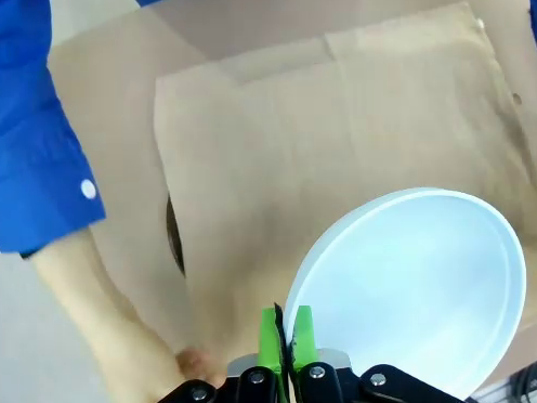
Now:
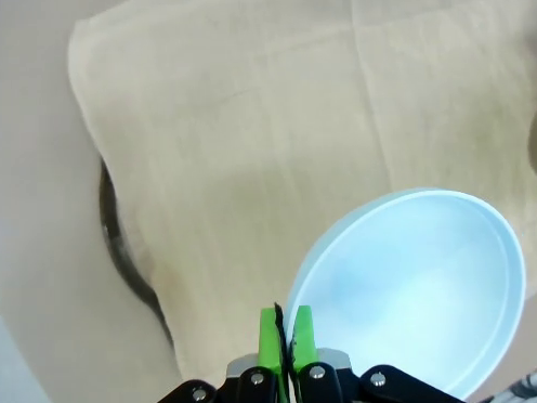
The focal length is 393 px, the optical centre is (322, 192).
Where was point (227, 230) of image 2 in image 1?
[254, 239]
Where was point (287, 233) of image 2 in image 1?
[295, 243]
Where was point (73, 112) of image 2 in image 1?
[150, 158]
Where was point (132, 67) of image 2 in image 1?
[192, 130]
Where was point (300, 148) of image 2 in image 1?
[303, 184]
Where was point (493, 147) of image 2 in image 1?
[449, 181]
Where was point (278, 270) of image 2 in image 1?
[289, 269]
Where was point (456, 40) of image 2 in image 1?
[414, 104]
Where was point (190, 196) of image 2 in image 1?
[229, 216]
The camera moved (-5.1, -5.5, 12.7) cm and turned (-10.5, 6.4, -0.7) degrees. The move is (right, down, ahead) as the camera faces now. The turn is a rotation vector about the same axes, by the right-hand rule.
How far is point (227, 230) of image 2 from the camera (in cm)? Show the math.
Same point in image 1: (254, 239)
Lens distortion: small
With the camera's turn undone = (254, 239) rotated by (10.5, -6.4, 0.7) degrees = (208, 166)
Parallax in y = 166 - 230 = -64 px
Pixels from centre = 166 - 192 = -26 px
Depth = (focal length · move down - pixels from centre · move ahead) / parallax = (393 · (-5.5) - (-26) · 12.7) / (-64) = (-2161.5 - (-330.2)) / (-64) = -1831.3 / (-64) = 28.6 cm
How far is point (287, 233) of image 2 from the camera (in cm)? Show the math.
Same point in image 1: (295, 243)
Lens distortion: small
With the camera's turn undone = (295, 243) rotated by (10.5, -6.4, 0.7) degrees = (250, 170)
Parallax in y = 170 - 233 = -63 px
Pixels from centre = 170 - 192 = -22 px
Depth = (focal length · move down - pixels from centre · move ahead) / parallax = (393 · (-5.5) - (-22) · 12.7) / (-63) = (-2161.5 - (-279.4)) / (-63) = -1882.1 / (-63) = 29.9 cm
